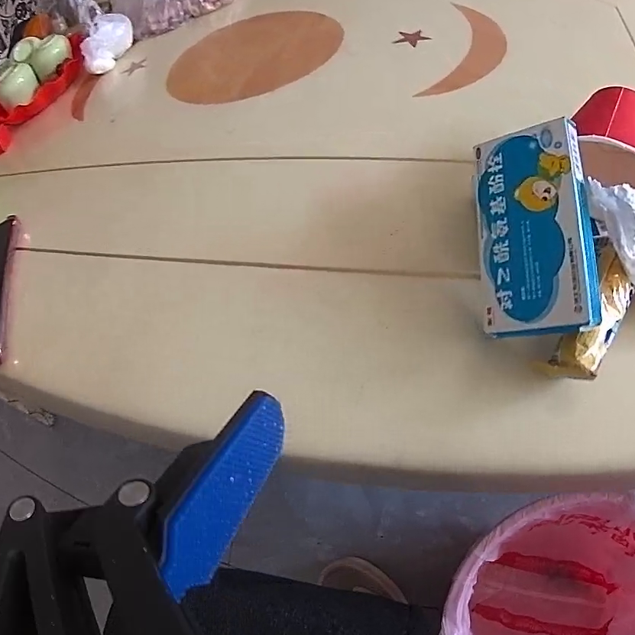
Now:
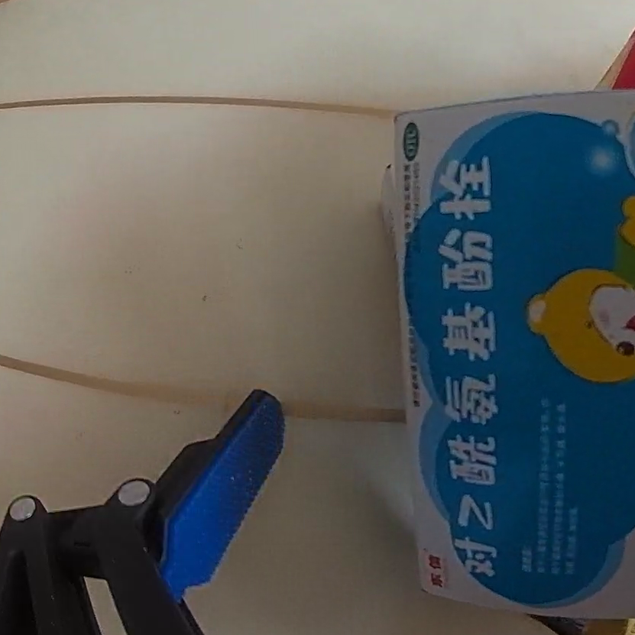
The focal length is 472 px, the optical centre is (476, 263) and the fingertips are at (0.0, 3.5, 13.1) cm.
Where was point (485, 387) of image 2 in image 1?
[503, 222]
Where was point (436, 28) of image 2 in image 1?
[494, 120]
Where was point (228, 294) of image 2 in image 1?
[403, 232]
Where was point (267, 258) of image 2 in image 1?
[421, 219]
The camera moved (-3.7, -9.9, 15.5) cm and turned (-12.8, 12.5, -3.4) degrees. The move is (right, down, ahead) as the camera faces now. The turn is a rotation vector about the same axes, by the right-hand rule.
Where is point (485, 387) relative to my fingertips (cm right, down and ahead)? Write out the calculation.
Match in image 1: (503, 222)
Lens distortion: small
Corrected for the turn = (503, 222) rotated by (12.8, -12.5, 3.4) degrees = (404, 109)
Shift in y = 109 − 387 = -278 px
Pixels from centre = 109 − 263 = -154 px
Depth = (focal length × move down − pixels from centre × move ahead) / shift = (472 × (-9.9) − (-154) × 15.5) / (-278) = (-4672.8 − (-2387)) / (-278) = -2285.8 / (-278) = 8.2 cm
Right of the camera = (x − centre x) × depth / focal length = (485 − 476) × 8.2 / 472 = 0.2 cm
Down from the camera = (y − centre y) × depth / focal length = (387 − 263) × 8.2 / 472 = 2.2 cm
From the fingertips = (right, down, depth) − fingertips = (0.2, 2.2, 8.2) − (0.0, 3.5, 13.1) = (0.2, -1.3, -4.9) cm
Between the fingers? no
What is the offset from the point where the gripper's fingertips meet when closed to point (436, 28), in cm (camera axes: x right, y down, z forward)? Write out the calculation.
Match in image 1: (494, 120)
Lens distortion: too large to triangulate
Depth by eye ≈ 17.9 cm
Right of the camera ≈ -1.7 cm
Down from the camera ≈ -9.8 cm
From the fingertips = (right, down, depth) − fingertips = (-1.7, -9.8, 17.9) − (0.0, 3.5, 13.1) = (-1.7, -13.3, 4.8) cm
Between the fingers? no
